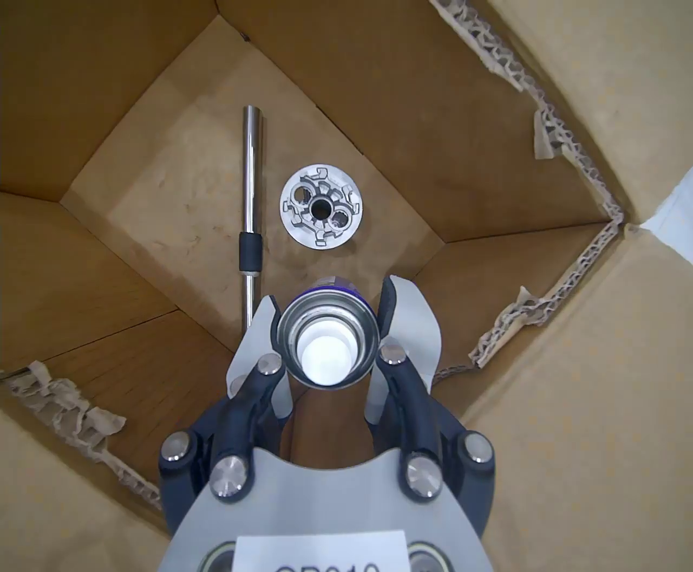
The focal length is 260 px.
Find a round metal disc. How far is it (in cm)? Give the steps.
Location: (321, 207)
Endpoints: (283, 188), (358, 225)
Apparent size = √((358 - 283)² + (225 - 188)²) = 84 px
Physical size ≈ 6.0 cm
Depth = focal length × physical size / apparent size = 260 × 6.0 / 84 = 18.6 cm
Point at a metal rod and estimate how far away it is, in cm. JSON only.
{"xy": [251, 114], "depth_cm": 21.1}
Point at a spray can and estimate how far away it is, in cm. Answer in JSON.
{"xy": [328, 334], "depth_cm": 9.7}
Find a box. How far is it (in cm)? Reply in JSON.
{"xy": [487, 203], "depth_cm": 15.7}
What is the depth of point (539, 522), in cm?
9.6
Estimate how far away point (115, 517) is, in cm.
9.8
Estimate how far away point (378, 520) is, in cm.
5.2
